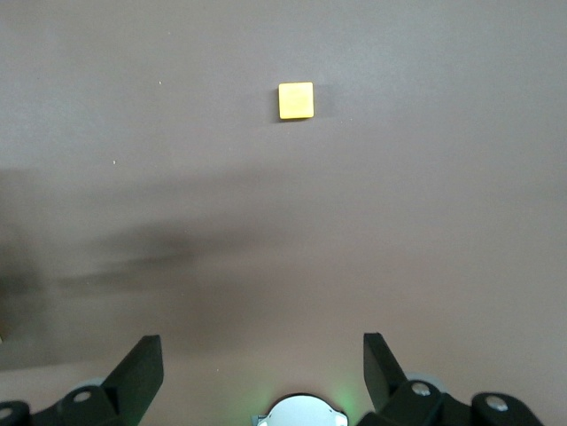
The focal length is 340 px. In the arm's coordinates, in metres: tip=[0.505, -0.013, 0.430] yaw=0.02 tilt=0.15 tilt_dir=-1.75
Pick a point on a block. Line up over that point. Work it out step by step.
Block: pixel (296, 95)
Where the gripper would land: (284, 182)
Offset right in the picture ≈ 0.020 m
Offset up in the picture ≈ 0.140 m
Picture right, in the arm's axes = (cos(yaw), sin(yaw)) = (cos(0.02), sin(0.02)) = (1.000, 0.020)
Picture up, in the arm's axes = (-sin(yaw), cos(yaw)) = (-0.020, 1.000)
Move = offset right × picture right + offset up × picture up = 0.020 × (1.000, 0.020) + 0.140 × (-0.020, 1.000) = (0.017, 0.140) m
New position = tip + move = (0.505, -0.013) + (0.017, 0.140) = (0.522, 0.127) m
Length of the move = √(0.017² + 0.140²) = 0.141 m
Lined up before moving (within 0.02 m)? 0.141 ≥ 0.02, so no
